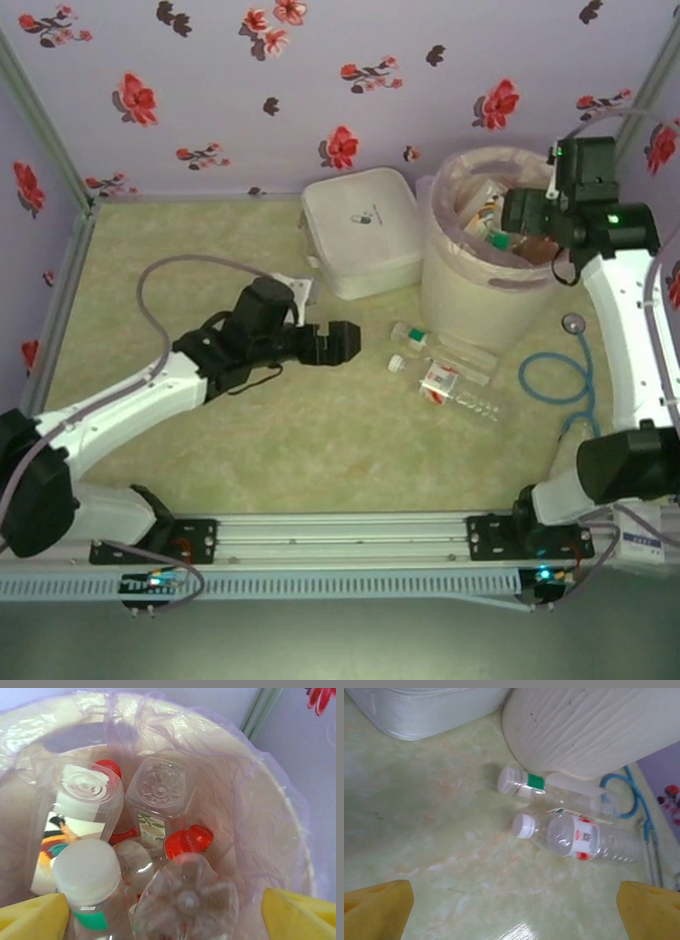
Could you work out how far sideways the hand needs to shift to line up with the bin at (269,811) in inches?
It comes to 2.8 in right.
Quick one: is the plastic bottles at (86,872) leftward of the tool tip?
yes
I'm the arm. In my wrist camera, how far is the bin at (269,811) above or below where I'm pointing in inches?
Nudge it 0.6 in up.
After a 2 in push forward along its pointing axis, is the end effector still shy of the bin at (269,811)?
yes
